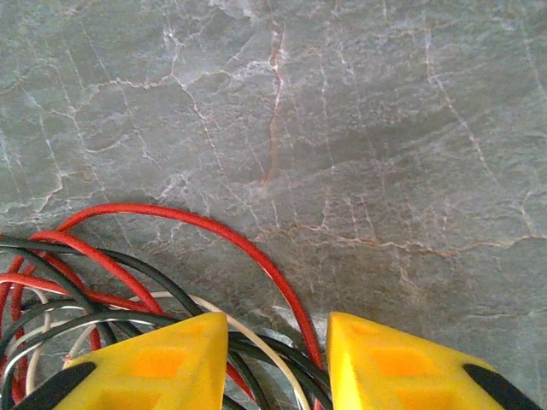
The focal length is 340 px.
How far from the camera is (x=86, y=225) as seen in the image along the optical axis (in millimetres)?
120

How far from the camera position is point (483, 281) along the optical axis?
3.47 inches

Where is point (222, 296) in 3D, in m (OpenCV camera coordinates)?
(-0.018, 0.031, 0.110)

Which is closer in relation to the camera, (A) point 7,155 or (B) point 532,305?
(B) point 532,305

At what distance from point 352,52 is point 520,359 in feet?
0.306

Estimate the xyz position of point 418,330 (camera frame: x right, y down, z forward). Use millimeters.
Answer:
(41, 37, 95)

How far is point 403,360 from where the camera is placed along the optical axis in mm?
71

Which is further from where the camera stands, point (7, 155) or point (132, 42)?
point (7, 155)

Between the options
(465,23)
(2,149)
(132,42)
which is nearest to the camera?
(465,23)

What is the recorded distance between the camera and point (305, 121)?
0.092m

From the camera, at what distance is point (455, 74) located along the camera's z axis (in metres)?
0.081

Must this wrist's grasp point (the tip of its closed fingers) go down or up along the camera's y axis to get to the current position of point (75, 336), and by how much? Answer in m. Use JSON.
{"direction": "down", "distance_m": 0.019}

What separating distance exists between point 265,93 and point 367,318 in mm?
72

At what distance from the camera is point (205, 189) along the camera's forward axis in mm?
104

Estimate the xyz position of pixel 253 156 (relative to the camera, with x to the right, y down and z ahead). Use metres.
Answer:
(-0.007, -0.013, 0.098)

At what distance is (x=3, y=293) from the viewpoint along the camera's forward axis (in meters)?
0.131

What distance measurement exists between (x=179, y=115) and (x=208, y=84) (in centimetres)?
1.3

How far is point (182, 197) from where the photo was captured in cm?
10.7

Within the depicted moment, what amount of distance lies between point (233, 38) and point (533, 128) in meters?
0.080

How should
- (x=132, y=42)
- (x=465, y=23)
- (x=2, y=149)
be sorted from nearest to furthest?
(x=465, y=23) → (x=132, y=42) → (x=2, y=149)

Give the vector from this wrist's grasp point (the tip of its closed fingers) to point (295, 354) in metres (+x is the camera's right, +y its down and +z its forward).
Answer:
(0.005, 0.011, 0.009)

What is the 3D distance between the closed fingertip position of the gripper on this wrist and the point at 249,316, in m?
0.018

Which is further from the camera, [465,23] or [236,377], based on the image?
[236,377]

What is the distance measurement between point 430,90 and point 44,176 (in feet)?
0.425

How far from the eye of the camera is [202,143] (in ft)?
0.333

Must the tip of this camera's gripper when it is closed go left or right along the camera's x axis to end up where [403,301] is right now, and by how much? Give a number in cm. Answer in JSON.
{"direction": "right", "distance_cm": 3.6}

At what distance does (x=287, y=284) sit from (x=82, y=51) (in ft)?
0.325
